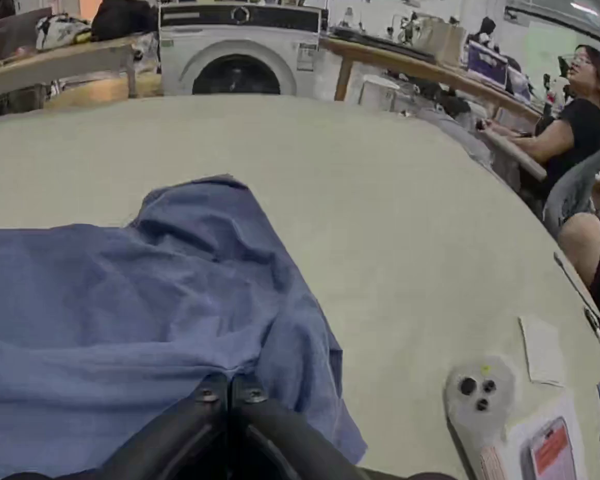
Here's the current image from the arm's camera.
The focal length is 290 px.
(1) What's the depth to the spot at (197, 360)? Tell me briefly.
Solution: The depth is 16.9cm.
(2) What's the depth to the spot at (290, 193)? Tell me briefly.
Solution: The depth is 38.4cm.
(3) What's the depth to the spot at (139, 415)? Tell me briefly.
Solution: The depth is 14.4cm.
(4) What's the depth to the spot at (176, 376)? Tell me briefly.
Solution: The depth is 15.9cm.
